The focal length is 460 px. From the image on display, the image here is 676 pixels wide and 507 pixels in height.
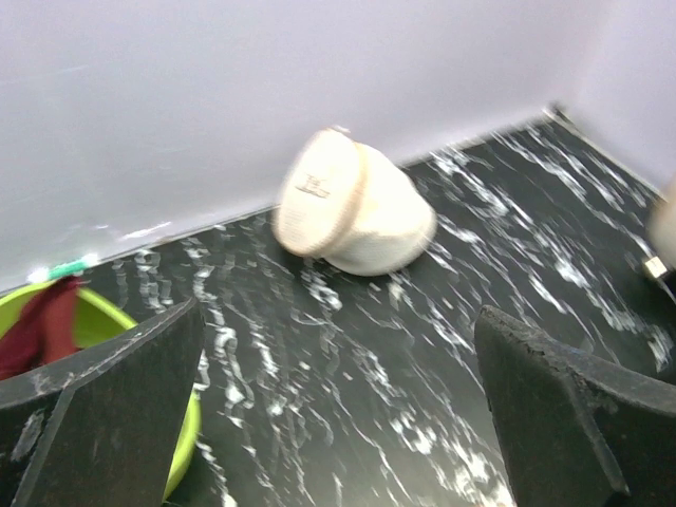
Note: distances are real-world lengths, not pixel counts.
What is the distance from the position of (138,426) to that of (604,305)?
58.1cm

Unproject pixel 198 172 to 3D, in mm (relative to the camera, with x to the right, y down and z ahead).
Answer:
(-186, -108, 613)

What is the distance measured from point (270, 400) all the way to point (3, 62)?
42.1cm

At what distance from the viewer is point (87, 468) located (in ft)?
0.275

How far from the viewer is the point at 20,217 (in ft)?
1.785

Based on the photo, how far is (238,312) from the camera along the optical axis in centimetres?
55.0

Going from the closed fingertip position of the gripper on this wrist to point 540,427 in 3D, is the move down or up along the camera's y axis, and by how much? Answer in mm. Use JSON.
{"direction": "down", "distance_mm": 18}

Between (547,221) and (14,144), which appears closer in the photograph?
(14,144)

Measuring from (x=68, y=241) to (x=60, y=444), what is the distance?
59.9 cm

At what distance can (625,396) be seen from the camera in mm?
72

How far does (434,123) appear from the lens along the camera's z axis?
2.433 feet

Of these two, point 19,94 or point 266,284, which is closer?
point 19,94

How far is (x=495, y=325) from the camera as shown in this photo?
0.414 ft

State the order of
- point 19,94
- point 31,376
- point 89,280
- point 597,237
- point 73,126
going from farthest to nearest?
point 597,237 > point 89,280 > point 73,126 > point 19,94 > point 31,376

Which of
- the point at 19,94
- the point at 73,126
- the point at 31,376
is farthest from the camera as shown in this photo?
the point at 73,126

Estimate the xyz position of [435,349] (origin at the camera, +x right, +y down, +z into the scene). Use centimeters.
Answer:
(11.1, 10.8, 51.4)

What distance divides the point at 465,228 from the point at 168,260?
40.6cm

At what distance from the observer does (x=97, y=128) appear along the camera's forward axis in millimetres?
517

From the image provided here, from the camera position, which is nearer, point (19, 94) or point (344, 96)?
point (19, 94)

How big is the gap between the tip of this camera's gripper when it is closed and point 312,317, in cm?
39.9

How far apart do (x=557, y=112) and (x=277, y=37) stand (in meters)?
0.573

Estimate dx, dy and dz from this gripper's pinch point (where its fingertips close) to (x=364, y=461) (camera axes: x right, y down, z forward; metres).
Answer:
(0.027, 0.179, 0.285)

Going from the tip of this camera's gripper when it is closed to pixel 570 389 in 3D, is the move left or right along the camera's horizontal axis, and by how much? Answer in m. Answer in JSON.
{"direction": "right", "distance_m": 0.044}

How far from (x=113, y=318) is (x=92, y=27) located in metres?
0.288

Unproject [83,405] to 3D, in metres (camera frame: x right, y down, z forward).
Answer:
(-0.046, 0.028, 0.082)

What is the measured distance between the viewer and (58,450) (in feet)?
0.247

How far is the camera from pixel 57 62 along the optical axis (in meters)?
0.457
